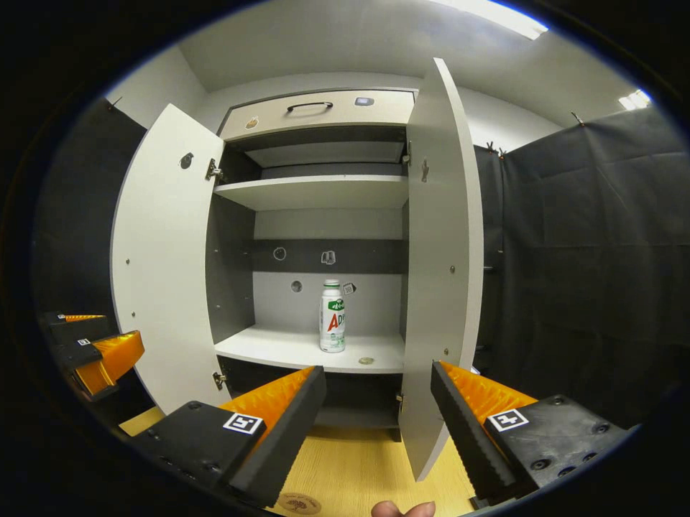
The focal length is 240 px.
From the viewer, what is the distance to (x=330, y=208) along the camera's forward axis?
75.2 cm

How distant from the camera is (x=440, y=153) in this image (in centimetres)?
23.5

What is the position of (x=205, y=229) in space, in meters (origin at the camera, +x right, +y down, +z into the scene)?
(-0.326, -0.077, 0.464)

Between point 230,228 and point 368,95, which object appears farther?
point 230,228

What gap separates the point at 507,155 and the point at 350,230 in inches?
48.33

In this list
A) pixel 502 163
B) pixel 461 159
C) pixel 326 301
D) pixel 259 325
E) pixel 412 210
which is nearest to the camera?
pixel 461 159

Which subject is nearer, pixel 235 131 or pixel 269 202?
pixel 235 131

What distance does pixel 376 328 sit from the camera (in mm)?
735

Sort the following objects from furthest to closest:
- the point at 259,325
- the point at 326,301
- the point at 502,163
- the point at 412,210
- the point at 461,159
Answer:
the point at 502,163 → the point at 259,325 → the point at 326,301 → the point at 412,210 → the point at 461,159

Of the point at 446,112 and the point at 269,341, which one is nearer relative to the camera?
the point at 446,112

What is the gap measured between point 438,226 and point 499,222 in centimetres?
114.0

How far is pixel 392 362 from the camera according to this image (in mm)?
479

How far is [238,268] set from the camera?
65.9 cm

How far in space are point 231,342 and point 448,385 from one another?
0.592 metres

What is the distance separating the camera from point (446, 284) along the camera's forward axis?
0.228 meters

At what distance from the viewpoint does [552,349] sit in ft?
2.073

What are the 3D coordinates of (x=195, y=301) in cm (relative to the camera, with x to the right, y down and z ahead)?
(-33.3, 10.4, 42.5)

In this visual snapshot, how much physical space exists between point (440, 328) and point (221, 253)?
0.547m

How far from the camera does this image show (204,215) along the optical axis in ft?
1.481

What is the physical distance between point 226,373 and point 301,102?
0.826 meters

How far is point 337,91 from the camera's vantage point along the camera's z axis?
45.6 centimetres

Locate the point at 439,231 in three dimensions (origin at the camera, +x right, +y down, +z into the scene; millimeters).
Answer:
(112, -37, 257)

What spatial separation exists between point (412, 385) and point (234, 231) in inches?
24.81
